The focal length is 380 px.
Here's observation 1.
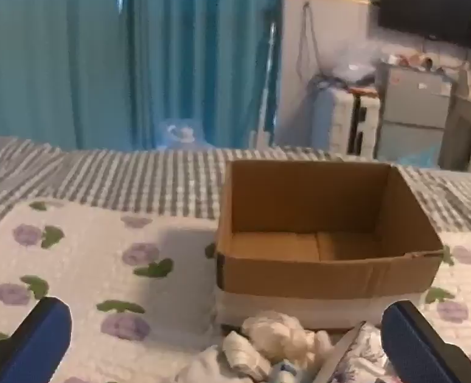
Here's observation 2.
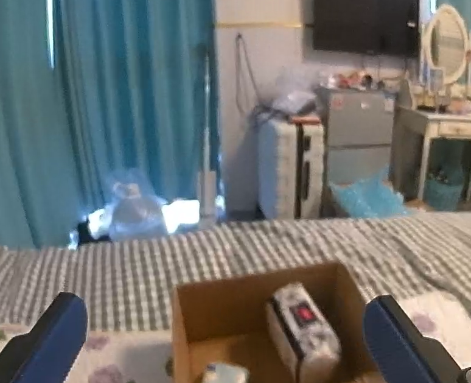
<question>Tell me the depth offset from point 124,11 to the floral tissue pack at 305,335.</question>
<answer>approximately -1.43 metres</answer>
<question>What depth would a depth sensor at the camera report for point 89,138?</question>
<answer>approximately 2.07 metres</answer>
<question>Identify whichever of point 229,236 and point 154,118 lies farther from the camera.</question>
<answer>point 154,118</answer>
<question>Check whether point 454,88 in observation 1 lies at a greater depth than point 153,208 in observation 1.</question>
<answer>yes</answer>
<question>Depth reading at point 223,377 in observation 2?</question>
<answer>approximately 0.38 metres</answer>
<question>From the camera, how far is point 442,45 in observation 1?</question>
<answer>approximately 1.87 metres</answer>
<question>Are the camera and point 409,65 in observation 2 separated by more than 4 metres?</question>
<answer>no</answer>
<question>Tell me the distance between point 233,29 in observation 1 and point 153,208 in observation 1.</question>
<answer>approximately 1.77 metres</answer>
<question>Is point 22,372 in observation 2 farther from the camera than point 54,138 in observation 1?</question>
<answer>no</answer>
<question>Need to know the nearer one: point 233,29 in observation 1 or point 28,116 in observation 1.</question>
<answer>point 28,116 in observation 1</answer>
